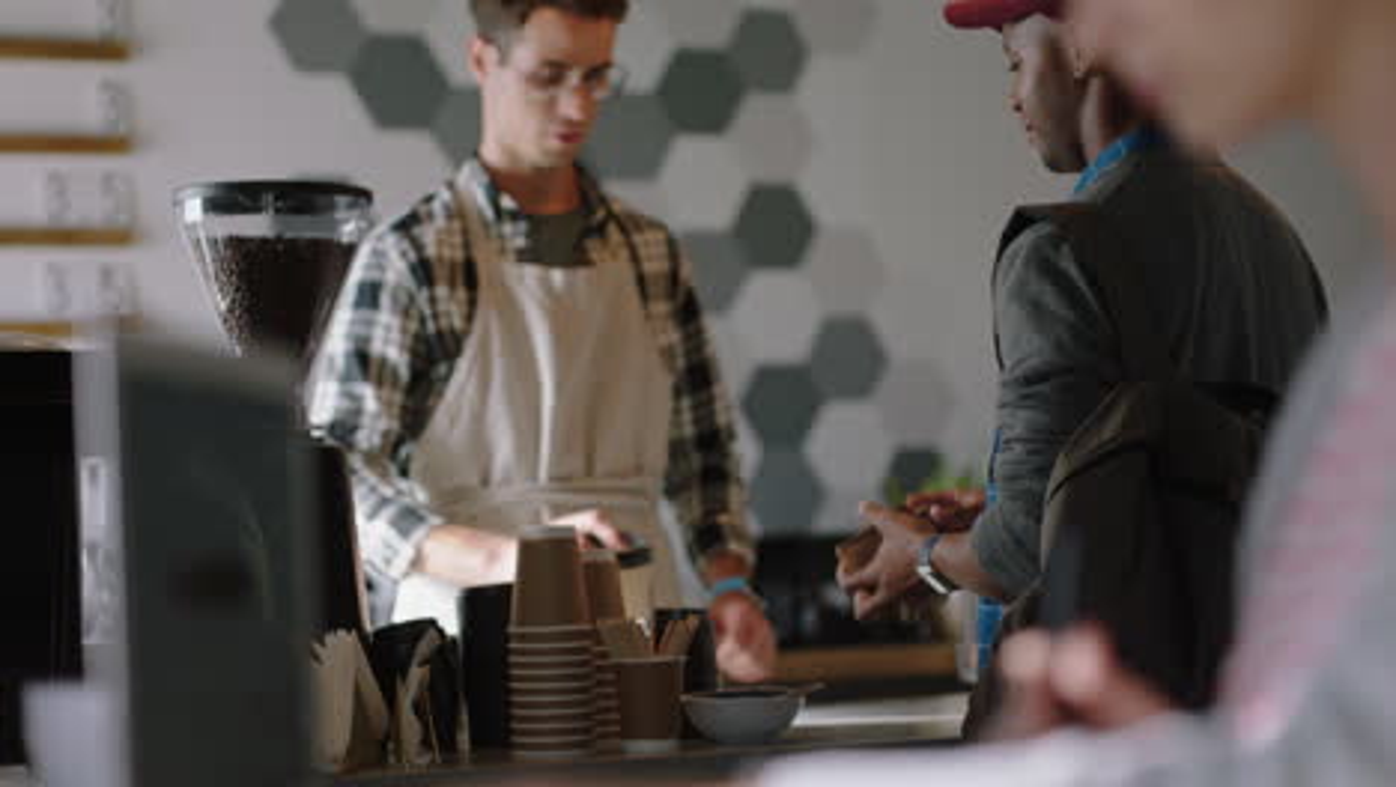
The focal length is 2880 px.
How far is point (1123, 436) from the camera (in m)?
2.198
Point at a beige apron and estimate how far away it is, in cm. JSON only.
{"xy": [547, 412], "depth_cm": 425.9}
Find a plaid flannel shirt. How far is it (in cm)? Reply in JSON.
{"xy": [431, 338], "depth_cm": 414.0}
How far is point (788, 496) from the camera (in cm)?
532.6
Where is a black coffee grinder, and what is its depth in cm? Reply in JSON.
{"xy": [287, 314], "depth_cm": 291.8}
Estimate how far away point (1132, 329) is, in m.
2.524
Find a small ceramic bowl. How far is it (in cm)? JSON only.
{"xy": [744, 713], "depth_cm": 277.1}
